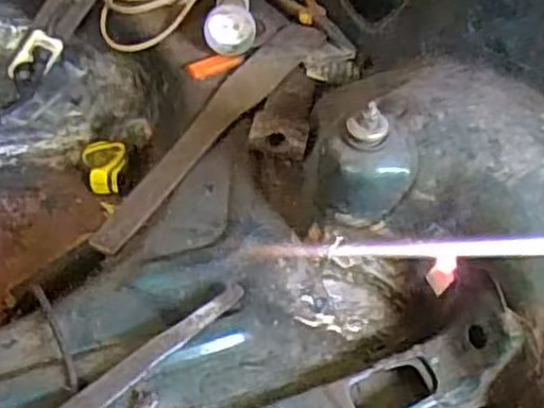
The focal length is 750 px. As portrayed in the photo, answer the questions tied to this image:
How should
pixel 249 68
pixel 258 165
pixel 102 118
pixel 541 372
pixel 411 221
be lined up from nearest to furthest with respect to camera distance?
1. pixel 541 372
2. pixel 411 221
3. pixel 258 165
4. pixel 249 68
5. pixel 102 118

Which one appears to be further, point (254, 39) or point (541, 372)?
point (254, 39)

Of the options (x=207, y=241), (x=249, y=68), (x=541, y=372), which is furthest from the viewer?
(x=249, y=68)

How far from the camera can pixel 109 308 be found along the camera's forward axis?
657 mm

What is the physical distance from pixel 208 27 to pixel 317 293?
38.4cm

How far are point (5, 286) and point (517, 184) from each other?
1.837ft

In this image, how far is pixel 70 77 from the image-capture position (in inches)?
42.16

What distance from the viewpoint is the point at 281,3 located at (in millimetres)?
1010

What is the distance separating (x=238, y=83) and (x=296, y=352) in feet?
1.152

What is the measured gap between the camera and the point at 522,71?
26.82 inches

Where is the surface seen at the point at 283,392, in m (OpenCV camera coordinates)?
(0.009, 0.161, 0.638)

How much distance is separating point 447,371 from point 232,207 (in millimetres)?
265

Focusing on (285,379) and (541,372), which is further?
(285,379)

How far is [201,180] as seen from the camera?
78.1cm

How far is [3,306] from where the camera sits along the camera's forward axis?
0.815 meters

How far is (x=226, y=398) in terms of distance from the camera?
2.051ft

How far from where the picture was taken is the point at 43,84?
40.95 inches

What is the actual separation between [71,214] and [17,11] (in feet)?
1.180

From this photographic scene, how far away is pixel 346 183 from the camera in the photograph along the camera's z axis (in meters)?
0.650

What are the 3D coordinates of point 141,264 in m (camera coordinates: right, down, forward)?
(-0.122, 0.056, 0.700)

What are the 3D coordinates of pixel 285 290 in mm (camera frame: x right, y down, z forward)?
(12, 80, 696)

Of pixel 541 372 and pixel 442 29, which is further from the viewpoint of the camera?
pixel 442 29

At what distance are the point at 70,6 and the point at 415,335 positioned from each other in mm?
621
